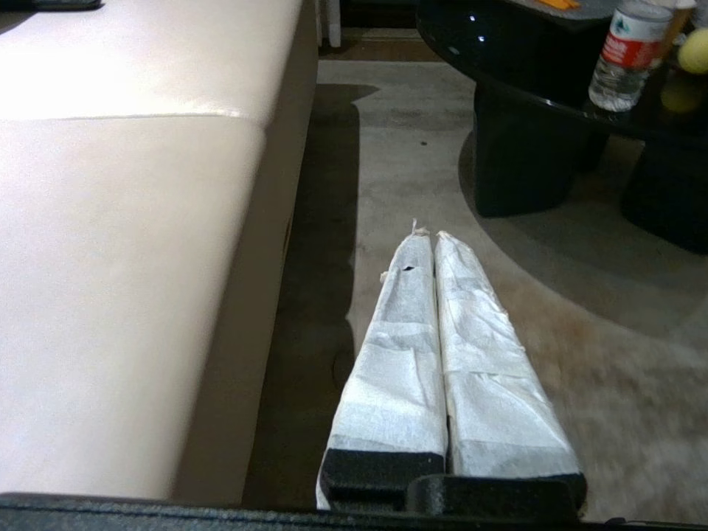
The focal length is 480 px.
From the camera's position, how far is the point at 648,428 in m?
0.758

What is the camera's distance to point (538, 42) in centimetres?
84.4

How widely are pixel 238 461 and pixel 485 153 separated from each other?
795mm

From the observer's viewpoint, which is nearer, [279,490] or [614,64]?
[614,64]

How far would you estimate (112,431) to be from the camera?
0.333 metres

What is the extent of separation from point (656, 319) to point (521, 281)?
27.4cm

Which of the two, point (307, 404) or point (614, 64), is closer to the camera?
point (614, 64)

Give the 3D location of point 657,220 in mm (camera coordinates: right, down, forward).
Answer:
(718, -108, 1084)

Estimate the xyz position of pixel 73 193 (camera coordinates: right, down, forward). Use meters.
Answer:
(-0.298, -0.076, 0.529)

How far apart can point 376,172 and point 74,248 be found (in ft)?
3.035

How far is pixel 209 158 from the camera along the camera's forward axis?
58.7 centimetres

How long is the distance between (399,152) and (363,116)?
0.227 metres

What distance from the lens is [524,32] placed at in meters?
0.878

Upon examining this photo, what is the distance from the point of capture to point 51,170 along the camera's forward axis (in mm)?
564

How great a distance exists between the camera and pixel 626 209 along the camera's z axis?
1136mm

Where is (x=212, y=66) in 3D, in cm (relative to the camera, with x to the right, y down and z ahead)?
(-22.2, -31.3, 77.0)

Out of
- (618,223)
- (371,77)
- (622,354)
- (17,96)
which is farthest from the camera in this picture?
(371,77)

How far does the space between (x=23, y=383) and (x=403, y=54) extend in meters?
1.772

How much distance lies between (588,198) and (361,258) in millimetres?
619

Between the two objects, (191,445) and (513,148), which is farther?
(513,148)

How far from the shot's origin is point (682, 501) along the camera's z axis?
67.8 centimetres

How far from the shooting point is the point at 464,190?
4.043 ft

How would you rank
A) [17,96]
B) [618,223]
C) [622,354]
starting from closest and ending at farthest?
[17,96]
[622,354]
[618,223]
